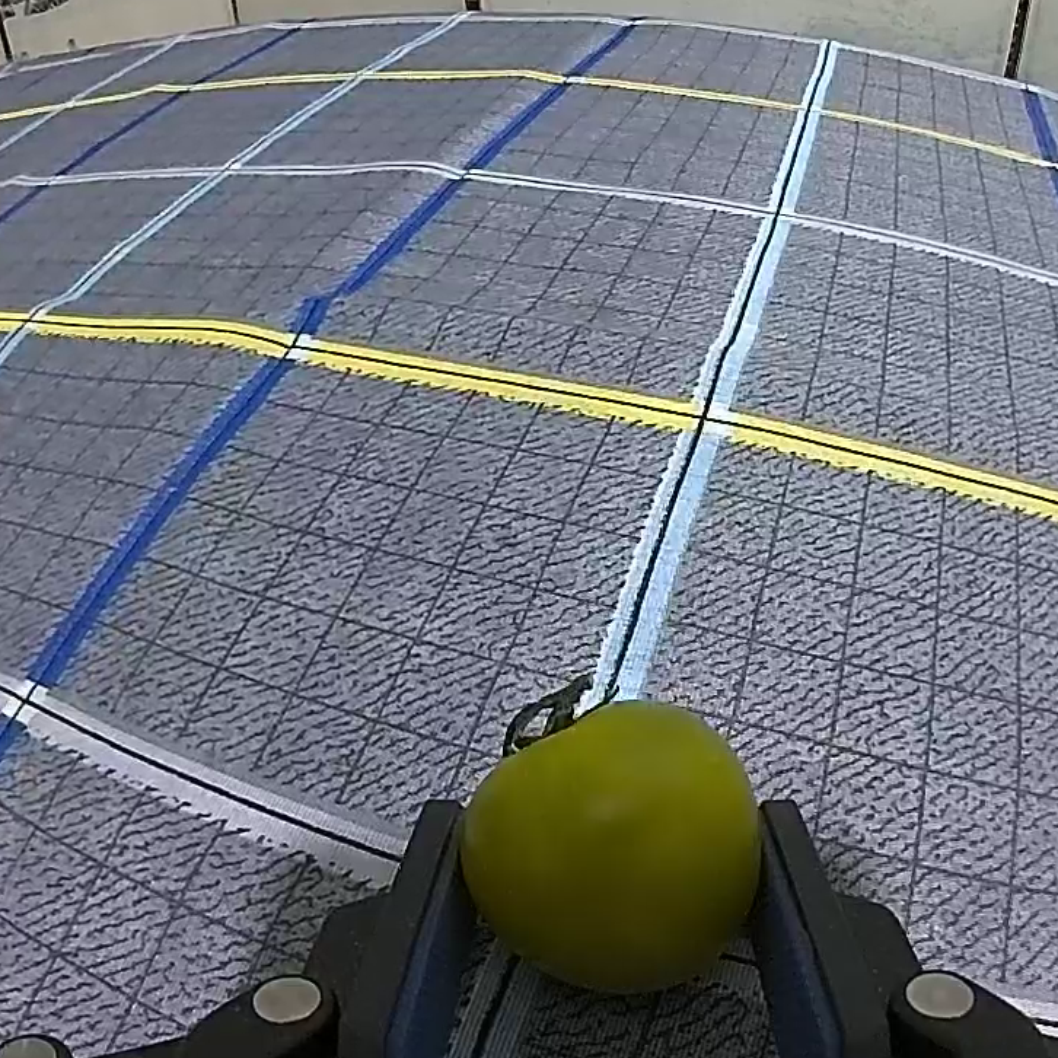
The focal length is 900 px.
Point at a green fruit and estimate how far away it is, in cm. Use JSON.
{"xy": [606, 857], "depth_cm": 9.8}
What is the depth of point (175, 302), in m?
0.231
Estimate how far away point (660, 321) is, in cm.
21.5
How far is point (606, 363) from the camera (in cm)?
20.4
